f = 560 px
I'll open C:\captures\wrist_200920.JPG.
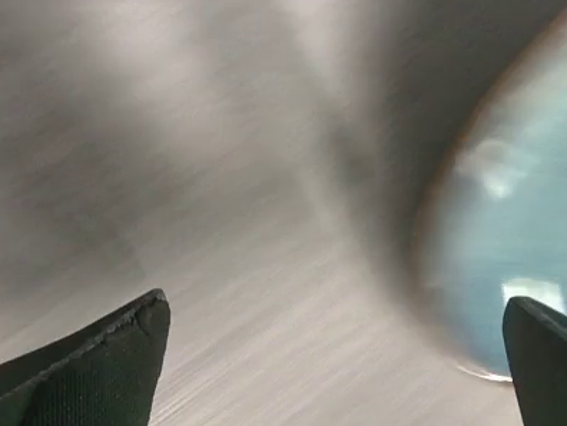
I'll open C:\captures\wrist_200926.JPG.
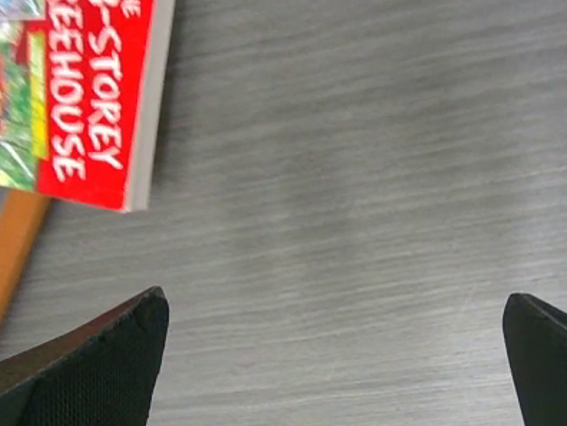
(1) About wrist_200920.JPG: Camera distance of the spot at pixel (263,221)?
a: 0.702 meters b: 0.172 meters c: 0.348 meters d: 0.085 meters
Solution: b
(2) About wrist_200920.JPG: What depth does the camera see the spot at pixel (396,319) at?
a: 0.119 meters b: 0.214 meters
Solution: b
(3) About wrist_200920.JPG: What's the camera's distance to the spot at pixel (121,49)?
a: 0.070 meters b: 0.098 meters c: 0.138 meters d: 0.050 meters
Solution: c
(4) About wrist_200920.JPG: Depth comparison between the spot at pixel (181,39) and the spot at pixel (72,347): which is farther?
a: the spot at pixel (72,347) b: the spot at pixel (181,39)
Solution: b
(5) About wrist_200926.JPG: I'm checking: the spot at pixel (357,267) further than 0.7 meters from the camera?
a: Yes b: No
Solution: b
